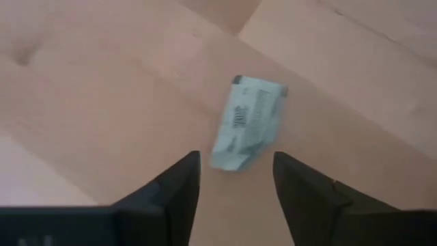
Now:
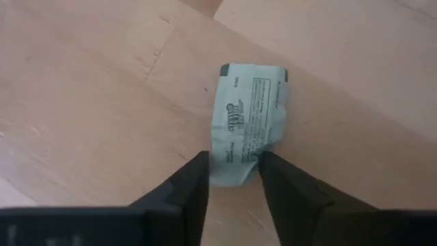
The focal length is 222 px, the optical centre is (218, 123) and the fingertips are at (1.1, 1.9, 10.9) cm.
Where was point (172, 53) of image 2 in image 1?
[199, 63]
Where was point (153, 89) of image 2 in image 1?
[182, 91]
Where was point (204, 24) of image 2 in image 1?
[228, 41]
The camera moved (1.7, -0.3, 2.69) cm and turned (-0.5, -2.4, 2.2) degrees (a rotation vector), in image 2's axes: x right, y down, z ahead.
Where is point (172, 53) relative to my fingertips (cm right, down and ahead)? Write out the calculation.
Same point in image 1: (199, 63)
Lens distortion: small
Corrected for the turn = (199, 63) rotated by (0.5, 2.4, -2.2) degrees = (206, 62)
Disparity in x = 206 - 172 = 34 px
Pixels from centre = 206 - 218 = -12 px
Depth = (focal length × move right - pixels from centre × move ahead) / disparity = (222 × 1.7 - (-12) × 2.69) / 34 = (377.4 - (-32.28)) / 34 = 409.68 / 34 = 12.0 cm
Right of the camera = (x - centre x) × depth / focal length = (172 - 218) × 12.0 / 222 = -2.5 cm
Down from the camera = (y - centre y) × depth / focal length = (53 - 123) × 12.0 / 222 = -3.8 cm
Offset = (right, down, depth) - fingertips = (-2.5, -3.8, 12.0) - (1.1, 1.9, 10.9) = (-3.6, -5.7, 1.1) cm
Between the fingers? no
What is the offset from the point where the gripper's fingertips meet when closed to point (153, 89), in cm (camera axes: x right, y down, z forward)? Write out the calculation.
Same point in image 1: (182, 91)
Lens distortion: small
Corrected for the turn = (182, 91) rotated by (0.5, 2.4, -2.2) degrees = (190, 90)
Disparity in x = 190 - 153 = 37 px
Pixels from centre = 190 - 218 = -28 px
Depth = (focal length × move right - pixels from centre × move ahead) / disparity = (222 × 1.7 - (-28) × 2.69) / 37 = (377.4 - (-75.32)) / 37 = 452.72 / 37 = 12.2 cm
Right of the camera = (x - centre x) × depth / focal length = (153 - 218) × 12.2 / 222 = -3.6 cm
Down from the camera = (y - centre y) × depth / focal length = (89 - 123) × 12.2 / 222 = -1.9 cm
Offset = (right, down, depth) - fingertips = (-3.6, -1.9, 12.2) - (1.1, 1.9, 10.9) = (-4.7, -3.8, 1.3) cm
Between the fingers? no
